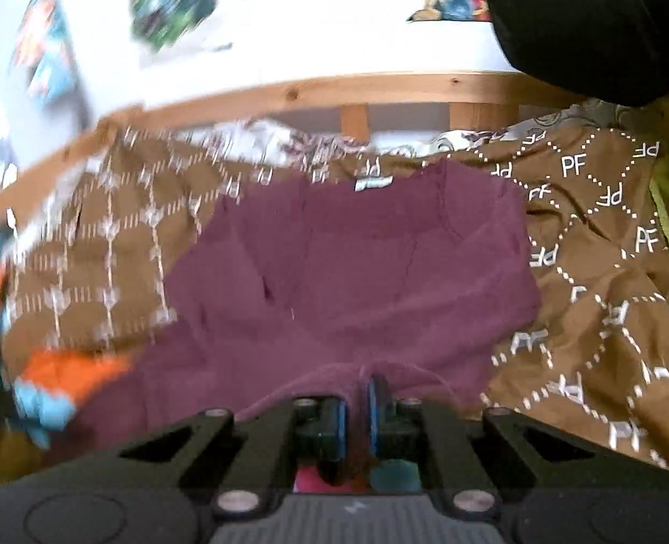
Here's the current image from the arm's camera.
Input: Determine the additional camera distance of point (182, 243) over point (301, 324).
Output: 16.3 cm
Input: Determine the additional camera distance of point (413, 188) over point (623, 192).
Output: 18.0 cm
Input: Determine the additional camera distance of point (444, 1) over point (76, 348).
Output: 14.6 cm
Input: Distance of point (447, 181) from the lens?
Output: 50.5 cm
